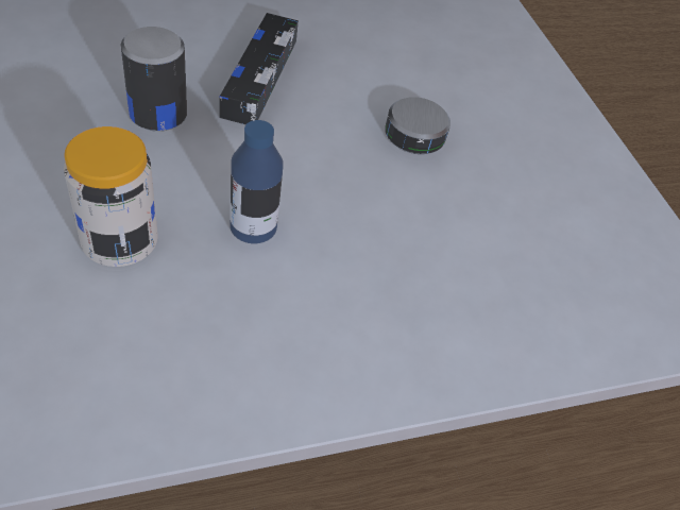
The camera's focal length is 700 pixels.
### Along the viewing direction, how far away is the box at (258,69)? Answer in a sentence.
The camera is separated from the box at (258,69) by 95.1 cm.

### Estimate the distance that separates the can at (155,78) and the bottle at (255,185). Answer in a sentence.
In the real scene, the can at (155,78) and the bottle at (255,185) are separated by 21.5 cm, point to point.

### Is it more than 100 cm from the camera to the spot at (257,167)? Write 1 for yes and 0 for no.
0

